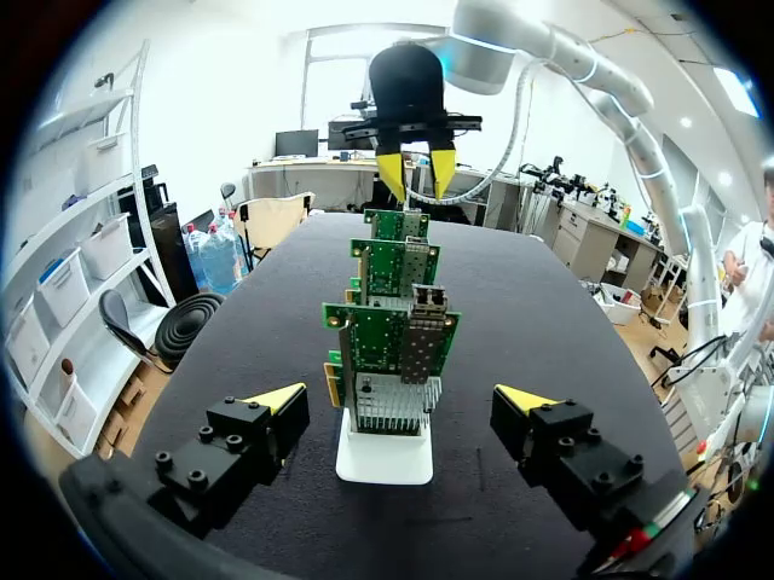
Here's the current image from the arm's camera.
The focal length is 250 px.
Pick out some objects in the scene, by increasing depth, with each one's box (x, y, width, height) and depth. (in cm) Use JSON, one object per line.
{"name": "green circuit board", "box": [323, 303, 138, 98], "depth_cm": 12.5}
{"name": "white plastic stand", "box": [336, 408, 97, 78], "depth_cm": 17.9}
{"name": "green circuit board", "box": [351, 239, 89, 58], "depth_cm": 18.8}
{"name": "green circuit board", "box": [364, 209, 65, 33], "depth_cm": 24.5}
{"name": "beige chair", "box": [235, 192, 81, 79], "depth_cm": 125.7}
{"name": "clear blue water bottle", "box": [184, 224, 24, 66], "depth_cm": 135.6}
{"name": "clear blue water bottle", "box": [200, 224, 37, 71], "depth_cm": 138.8}
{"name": "black computer monitor", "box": [328, 121, 46, 30], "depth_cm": 241.2}
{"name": "black computer monitor", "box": [275, 129, 43, 28], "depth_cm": 250.8}

